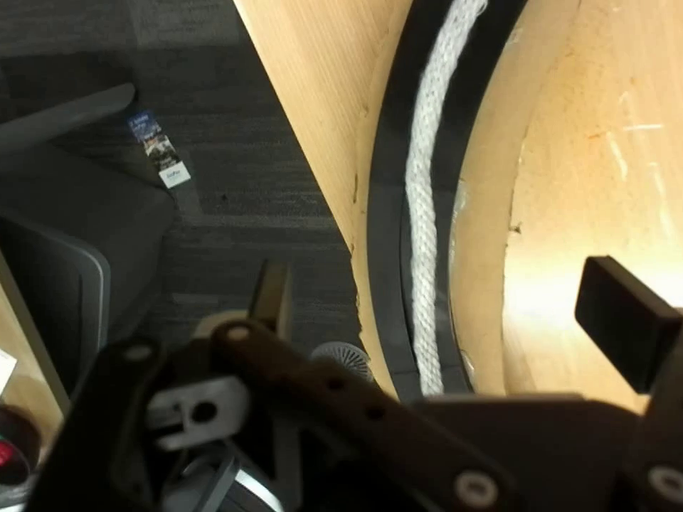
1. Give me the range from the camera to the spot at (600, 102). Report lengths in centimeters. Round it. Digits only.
40
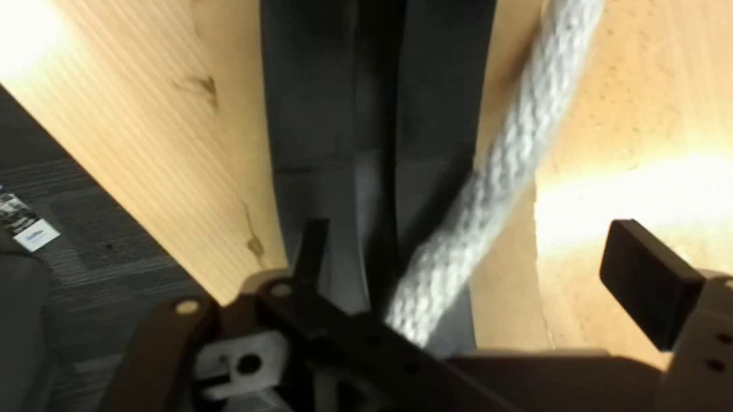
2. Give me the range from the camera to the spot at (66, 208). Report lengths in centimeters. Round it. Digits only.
124
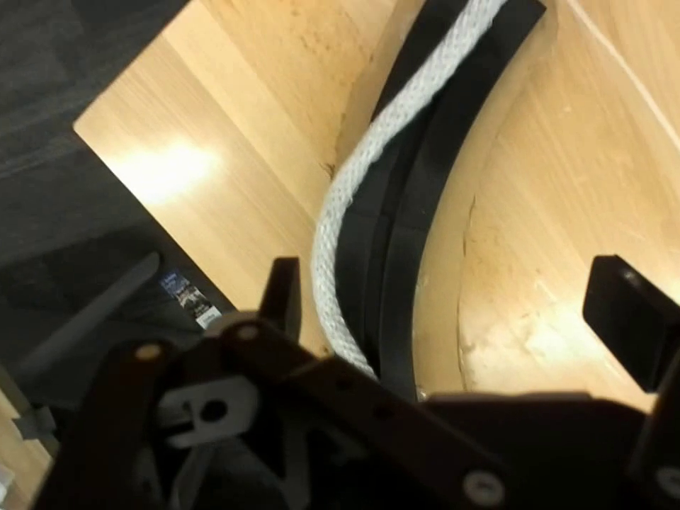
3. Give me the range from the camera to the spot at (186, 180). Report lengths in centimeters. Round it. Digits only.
48
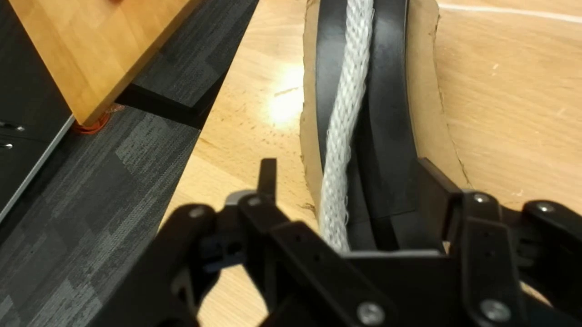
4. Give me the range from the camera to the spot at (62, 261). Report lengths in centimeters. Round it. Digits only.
179
